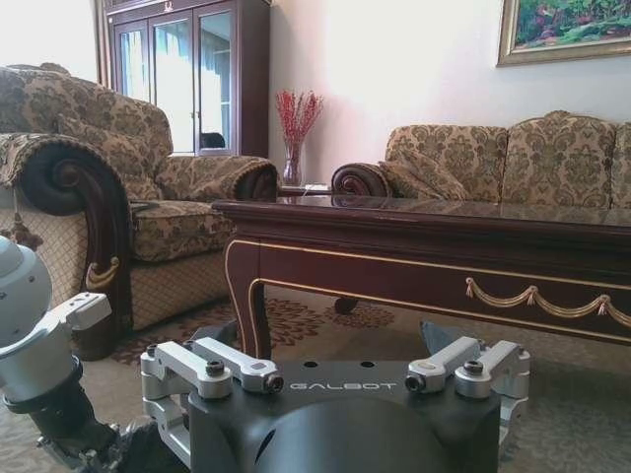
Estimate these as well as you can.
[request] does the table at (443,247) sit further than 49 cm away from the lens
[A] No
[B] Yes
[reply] B
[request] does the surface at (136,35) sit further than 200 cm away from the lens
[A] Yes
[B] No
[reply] A
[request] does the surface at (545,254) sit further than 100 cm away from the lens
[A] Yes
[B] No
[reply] B
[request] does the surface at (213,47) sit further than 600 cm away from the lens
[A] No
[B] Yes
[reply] A
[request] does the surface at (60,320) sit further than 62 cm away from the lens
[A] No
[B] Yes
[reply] A
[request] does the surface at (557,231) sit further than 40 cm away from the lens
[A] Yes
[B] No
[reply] A
